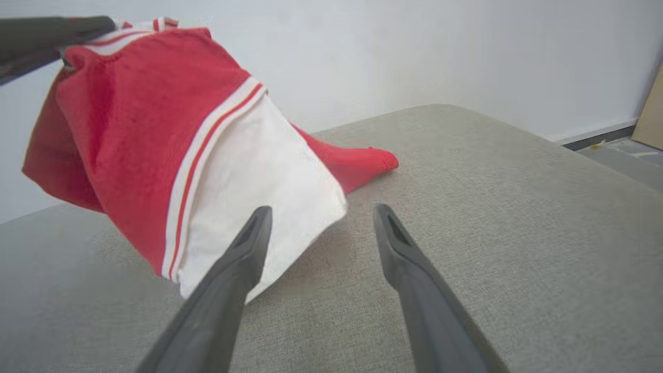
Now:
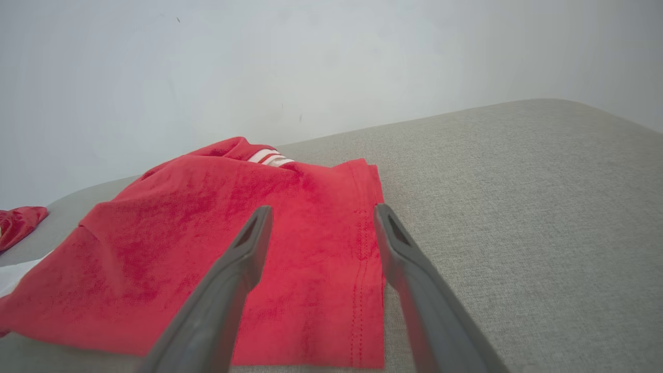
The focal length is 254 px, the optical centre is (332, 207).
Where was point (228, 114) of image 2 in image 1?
hidden
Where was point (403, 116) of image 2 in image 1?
[324, 126]
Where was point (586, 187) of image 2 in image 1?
[435, 168]
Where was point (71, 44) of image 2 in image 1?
out of view
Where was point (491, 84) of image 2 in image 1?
[393, 94]
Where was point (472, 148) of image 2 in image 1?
[362, 148]
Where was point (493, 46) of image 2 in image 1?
[390, 63]
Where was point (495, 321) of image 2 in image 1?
[356, 267]
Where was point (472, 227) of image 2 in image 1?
[350, 205]
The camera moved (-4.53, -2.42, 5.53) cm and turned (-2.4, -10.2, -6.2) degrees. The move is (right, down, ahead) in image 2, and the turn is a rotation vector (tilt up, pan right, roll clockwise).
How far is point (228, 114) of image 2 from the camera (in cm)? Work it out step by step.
In image 1: hidden, so can't triangulate
Depth by eye ≈ 60.8 cm
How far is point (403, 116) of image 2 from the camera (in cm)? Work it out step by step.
In image 1: (324, 126)
Lens distortion: small
Corrected for the turn = (324, 126) rotated by (2.4, 10.2, 6.2) degrees = (379, 115)
Shift in x = 379 - 403 = -24 px
Pixels from centre = 379 - 332 = 47 px
Depth = (focal length * move right - pixels from centre * move ahead) / shift = (254 * (-4.53) - 47 * 5.53) / (-24) = (-1150.62 - 259.91) / (-24) = -1410.53 / (-24) = 58.8 cm
